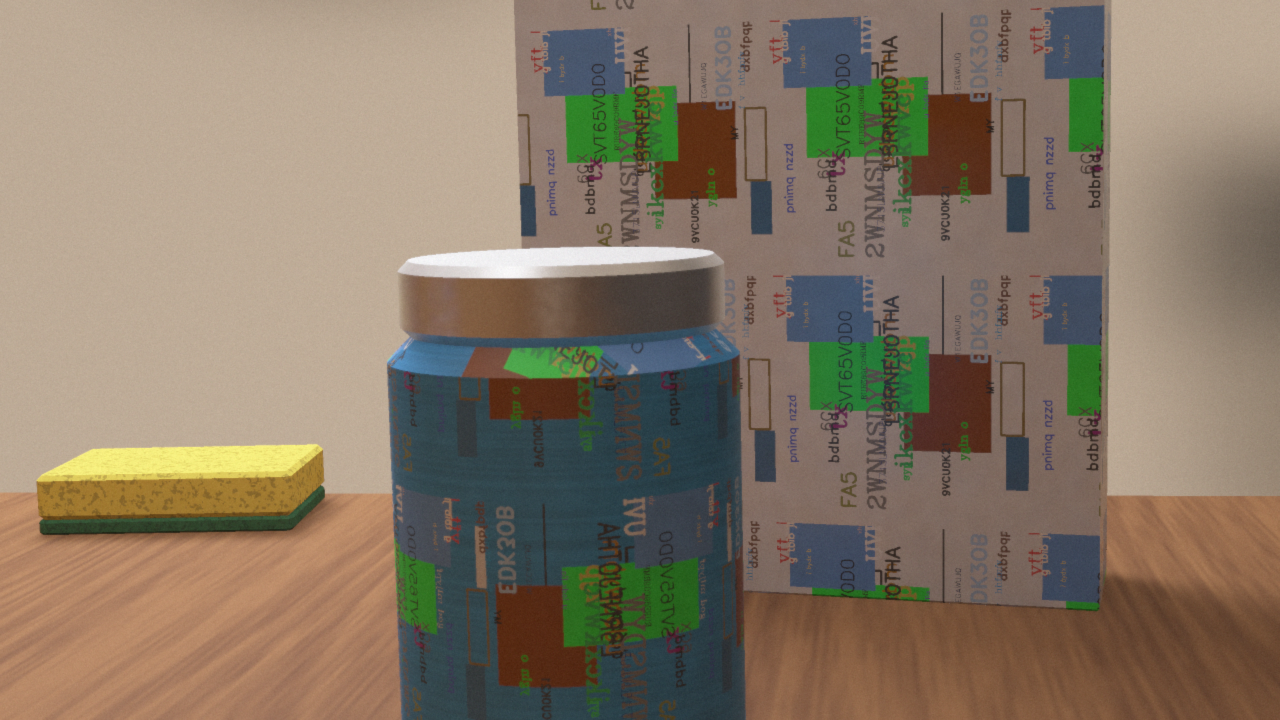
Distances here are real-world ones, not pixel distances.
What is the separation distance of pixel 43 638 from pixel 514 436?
292mm

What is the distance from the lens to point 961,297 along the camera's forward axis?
0.548 m

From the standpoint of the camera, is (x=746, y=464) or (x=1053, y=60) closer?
(x=1053, y=60)

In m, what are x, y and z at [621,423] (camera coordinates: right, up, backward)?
(-0.003, -0.012, -0.316)

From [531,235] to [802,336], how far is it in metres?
0.099

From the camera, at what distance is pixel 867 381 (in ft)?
1.837

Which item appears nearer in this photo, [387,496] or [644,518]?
[644,518]

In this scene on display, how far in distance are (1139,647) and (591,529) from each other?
251 mm

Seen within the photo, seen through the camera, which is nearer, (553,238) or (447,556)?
(447,556)

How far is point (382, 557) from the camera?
0.645 metres

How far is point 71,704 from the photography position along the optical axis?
0.478 metres

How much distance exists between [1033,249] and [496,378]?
27.2 centimetres

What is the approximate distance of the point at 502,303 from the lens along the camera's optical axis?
0.316 meters

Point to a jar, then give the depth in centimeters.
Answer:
(567, 487), 31.6 centimeters

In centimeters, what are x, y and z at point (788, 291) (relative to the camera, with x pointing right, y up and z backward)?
(4.8, 2.2, -56.4)

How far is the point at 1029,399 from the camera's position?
1.788ft

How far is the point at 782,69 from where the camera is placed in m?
0.556

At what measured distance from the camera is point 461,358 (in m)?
0.321
